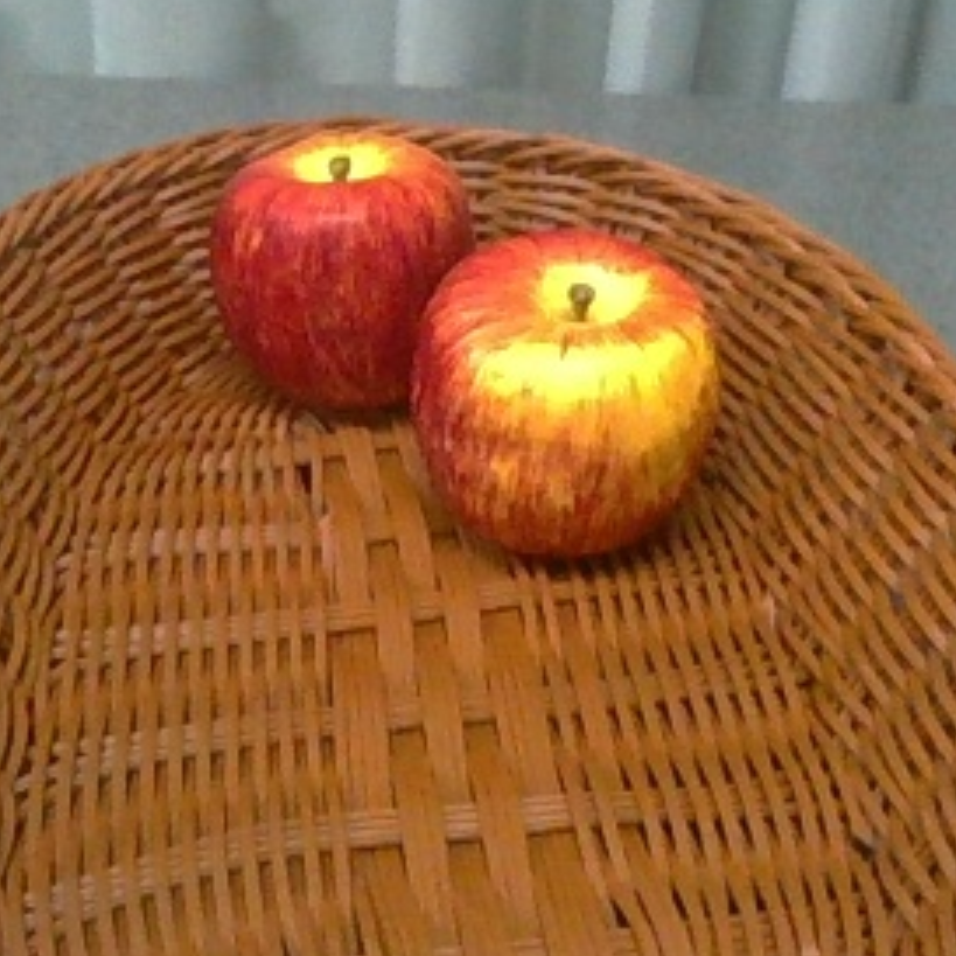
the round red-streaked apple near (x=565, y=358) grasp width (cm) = 6.9
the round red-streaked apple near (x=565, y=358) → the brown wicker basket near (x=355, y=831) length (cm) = 10.6
